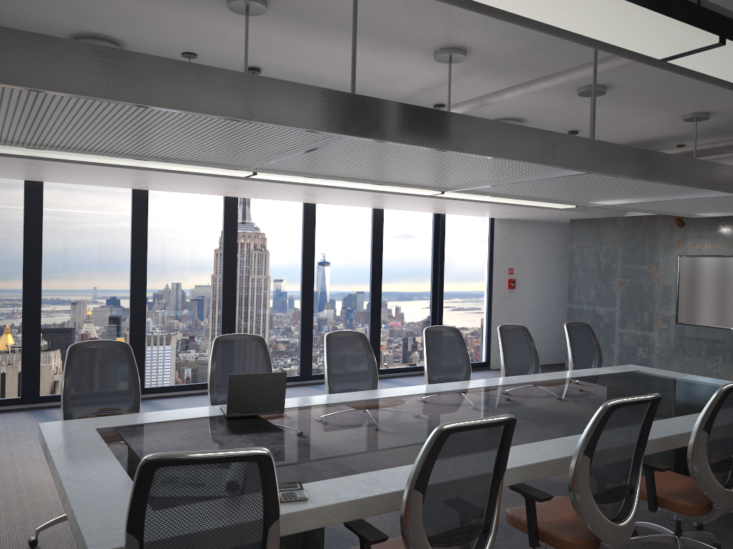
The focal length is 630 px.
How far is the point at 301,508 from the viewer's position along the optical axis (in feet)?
8.24

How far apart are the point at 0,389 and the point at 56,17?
4.48 metres

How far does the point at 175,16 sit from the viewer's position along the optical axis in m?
4.24

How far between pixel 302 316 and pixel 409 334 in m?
1.89

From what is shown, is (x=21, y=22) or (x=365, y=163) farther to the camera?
(x=21, y=22)

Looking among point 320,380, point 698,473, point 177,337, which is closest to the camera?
point 698,473

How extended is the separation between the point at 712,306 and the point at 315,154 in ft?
22.5

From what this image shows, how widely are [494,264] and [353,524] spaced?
8436 millimetres

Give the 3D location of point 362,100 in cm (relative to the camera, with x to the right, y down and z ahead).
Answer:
(-2, -78, 286)

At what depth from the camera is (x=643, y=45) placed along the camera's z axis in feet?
6.67

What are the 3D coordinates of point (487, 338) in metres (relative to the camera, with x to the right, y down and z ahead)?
(2.03, 1.08, 10.68)

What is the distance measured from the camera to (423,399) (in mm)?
4619

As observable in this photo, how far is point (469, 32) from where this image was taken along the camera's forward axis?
440cm

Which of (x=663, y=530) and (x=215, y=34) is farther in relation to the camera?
(x=215, y=34)

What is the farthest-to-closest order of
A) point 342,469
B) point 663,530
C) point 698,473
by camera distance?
point 663,530 > point 698,473 > point 342,469

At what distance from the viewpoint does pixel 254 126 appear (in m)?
2.77

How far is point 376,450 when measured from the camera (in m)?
3.33

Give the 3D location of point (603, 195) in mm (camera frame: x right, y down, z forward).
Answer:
(1868, -623, 4997)

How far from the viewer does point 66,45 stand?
2.22 metres

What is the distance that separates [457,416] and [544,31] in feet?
7.87

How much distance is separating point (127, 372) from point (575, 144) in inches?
125

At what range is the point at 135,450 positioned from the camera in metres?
3.23

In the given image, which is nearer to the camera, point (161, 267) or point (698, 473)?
point (698, 473)
